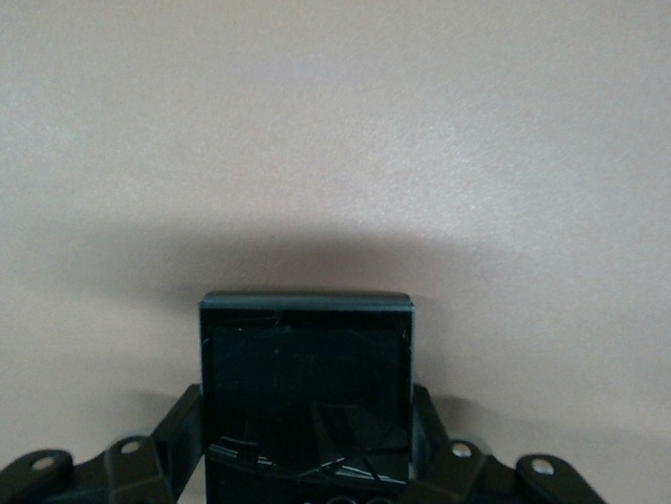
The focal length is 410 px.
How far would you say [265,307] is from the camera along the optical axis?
0.451 ft

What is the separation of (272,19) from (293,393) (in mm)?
134

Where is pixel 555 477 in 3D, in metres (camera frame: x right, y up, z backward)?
(0.052, -0.054, -0.097)

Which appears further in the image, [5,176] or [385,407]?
[5,176]

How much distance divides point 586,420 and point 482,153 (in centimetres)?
10.4

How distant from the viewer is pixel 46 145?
15.7 cm

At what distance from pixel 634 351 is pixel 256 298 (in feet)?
0.45

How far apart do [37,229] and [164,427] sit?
98 millimetres

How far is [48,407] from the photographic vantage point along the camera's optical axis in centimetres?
16.3

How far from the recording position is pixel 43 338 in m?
0.16

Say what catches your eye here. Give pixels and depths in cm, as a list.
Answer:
- small black phone (306, 403): 13.7 cm

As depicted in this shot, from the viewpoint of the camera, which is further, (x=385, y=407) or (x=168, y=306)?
(x=168, y=306)

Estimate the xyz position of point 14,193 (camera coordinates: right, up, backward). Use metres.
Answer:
(-0.128, 0.024, -0.159)

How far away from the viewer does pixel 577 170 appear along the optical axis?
142mm

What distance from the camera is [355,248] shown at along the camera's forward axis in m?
0.15

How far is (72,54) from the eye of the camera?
15.4cm

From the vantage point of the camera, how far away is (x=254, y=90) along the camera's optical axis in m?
0.15
